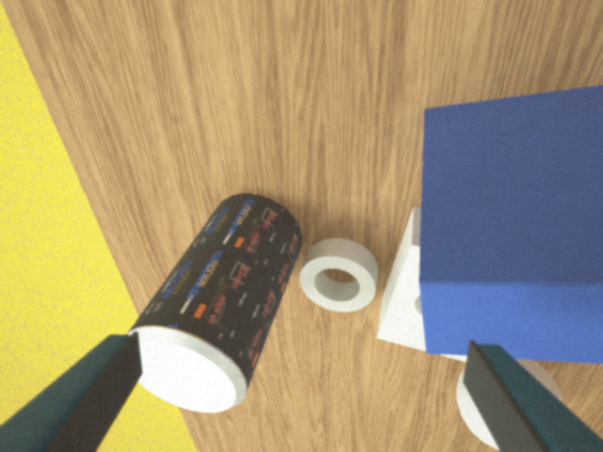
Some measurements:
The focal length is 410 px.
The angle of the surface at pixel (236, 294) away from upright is 0 deg.
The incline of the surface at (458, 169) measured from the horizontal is 90 deg.
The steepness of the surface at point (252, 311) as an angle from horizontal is 90 deg.
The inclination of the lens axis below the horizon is 50 deg.
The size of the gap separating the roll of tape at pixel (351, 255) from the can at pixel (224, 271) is 0.006 metres.
